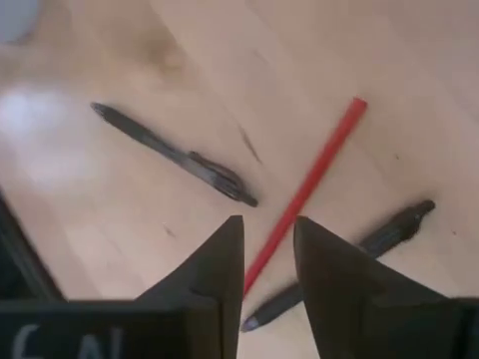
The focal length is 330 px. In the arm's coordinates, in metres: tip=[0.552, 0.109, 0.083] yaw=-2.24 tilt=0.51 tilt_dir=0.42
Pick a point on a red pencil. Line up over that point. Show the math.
Red pencil: at (308, 189)
Going straight down, the gripper lands at: (327, 192)
Error right in the picture ≈ -0.010 m
Error up in the picture ≈ 0.001 m
Picture right, in the arm's axes = (cos(yaw), sin(yaw)) = (cos(-2.24), sin(-2.24)) = (-0.620, -0.784)
Picture up, in the arm's axes = (-sin(yaw), cos(yaw)) = (0.784, -0.620)
Move = error right * picture right + error up * picture up = -0.010 * (-0.620, -0.784) + 0.001 * (0.784, -0.620) = (0.007, 0.007) m
Target = tip + move = (0.552, 0.109) + (0.007, 0.007) = (0.559, 0.116) m
Length of the move = sqrt(0.007^2 + 0.007^2) = 0.010 m
Lined up before moving (within 0.02 m)? 0.010 < 0.02, so yes
